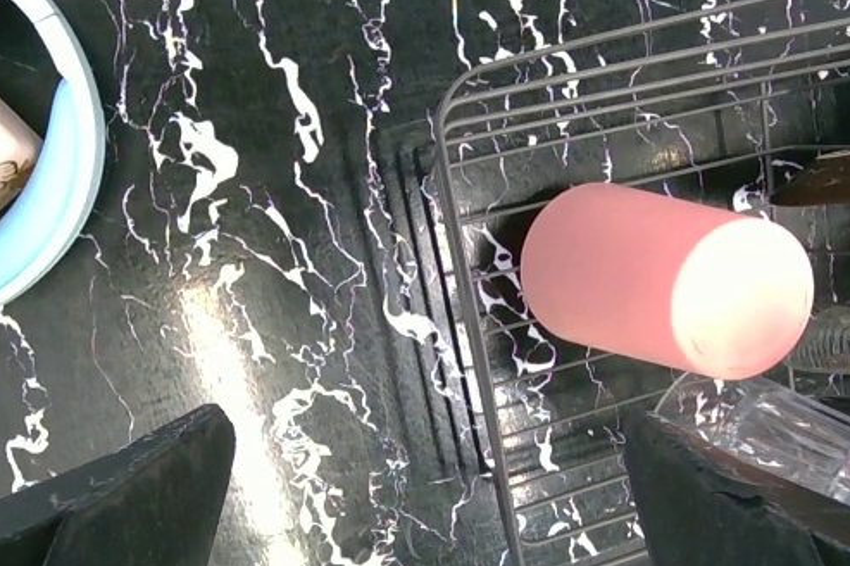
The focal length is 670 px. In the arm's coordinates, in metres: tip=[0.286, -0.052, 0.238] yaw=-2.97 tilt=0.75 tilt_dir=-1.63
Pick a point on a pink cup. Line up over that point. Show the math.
Pink cup: pixel (692, 287)
Where the gripper would land: (352, 309)
Gap right in the image: about 0.108 m
Gap up in the image: about 0.023 m
Image right, in the arm's axes = (cos(yaw), sin(yaw)) = (cos(-2.97), sin(-2.97)) = (-0.985, -0.171)
Image up, in the arm's axes = (-sin(yaw), cos(yaw)) = (0.171, -0.985)
Move = gap right * image right + gap up * image up = 0.108 * (-0.985, -0.171) + 0.023 * (0.171, -0.985) = (-0.102, -0.041) m
Goal = tip + move = (0.286, -0.052) + (-0.102, -0.041) = (0.184, -0.093) m
Distance to move = sqrt((-0.102)^2 + (-0.041)^2) = 0.110 m
Already lined up (within 0.02 m)? 0.110 >= 0.02, so no
